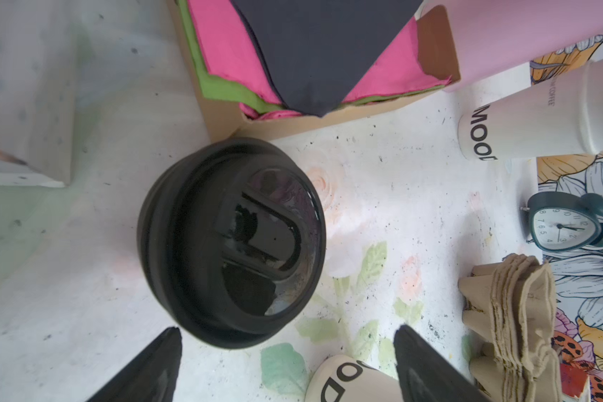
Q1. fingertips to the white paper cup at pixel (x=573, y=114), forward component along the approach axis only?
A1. Approx. 17.5 centimeters.

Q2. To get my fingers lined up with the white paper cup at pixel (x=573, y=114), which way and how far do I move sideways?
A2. Right: 26.7 centimeters.

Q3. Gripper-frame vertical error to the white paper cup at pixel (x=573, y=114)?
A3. Up: 5.9 centimeters.

